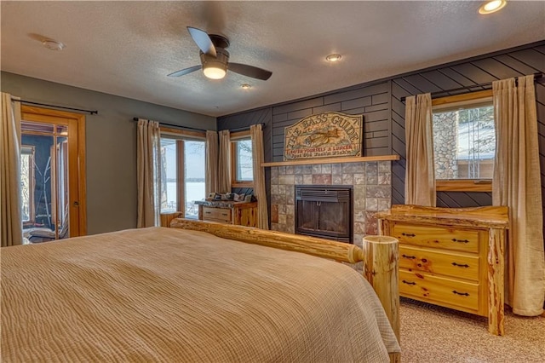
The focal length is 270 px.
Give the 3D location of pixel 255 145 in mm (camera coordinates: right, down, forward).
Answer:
(-296, -613, 4543)

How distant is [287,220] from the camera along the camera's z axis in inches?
166

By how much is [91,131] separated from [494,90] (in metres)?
4.70

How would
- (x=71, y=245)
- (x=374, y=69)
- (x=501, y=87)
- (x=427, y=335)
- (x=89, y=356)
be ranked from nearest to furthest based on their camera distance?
(x=89, y=356) → (x=71, y=245) → (x=427, y=335) → (x=501, y=87) → (x=374, y=69)

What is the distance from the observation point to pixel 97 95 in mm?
3693

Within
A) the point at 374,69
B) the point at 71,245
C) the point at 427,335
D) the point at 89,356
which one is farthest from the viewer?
the point at 374,69

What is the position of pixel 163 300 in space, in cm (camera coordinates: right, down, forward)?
(-38, 41, 93)

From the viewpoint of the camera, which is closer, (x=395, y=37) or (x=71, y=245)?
(x=71, y=245)

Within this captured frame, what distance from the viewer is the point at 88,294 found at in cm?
100

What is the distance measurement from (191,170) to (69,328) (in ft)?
14.5

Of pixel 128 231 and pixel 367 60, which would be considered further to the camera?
pixel 367 60

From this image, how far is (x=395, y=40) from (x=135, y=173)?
12.3 feet

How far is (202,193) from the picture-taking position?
5117 millimetres

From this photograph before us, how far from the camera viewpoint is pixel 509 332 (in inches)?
83.4

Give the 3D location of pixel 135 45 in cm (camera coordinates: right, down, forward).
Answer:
(-122, -122, 240)

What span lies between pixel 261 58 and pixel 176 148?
2.76 m

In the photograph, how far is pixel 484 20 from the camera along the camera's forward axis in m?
2.08

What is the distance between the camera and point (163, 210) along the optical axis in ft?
14.6

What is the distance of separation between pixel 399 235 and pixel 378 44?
5.85 ft

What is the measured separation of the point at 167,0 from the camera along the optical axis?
71.6 inches

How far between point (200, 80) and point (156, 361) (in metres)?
3.21

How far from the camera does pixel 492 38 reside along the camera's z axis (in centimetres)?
236

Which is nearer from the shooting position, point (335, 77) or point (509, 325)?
point (509, 325)
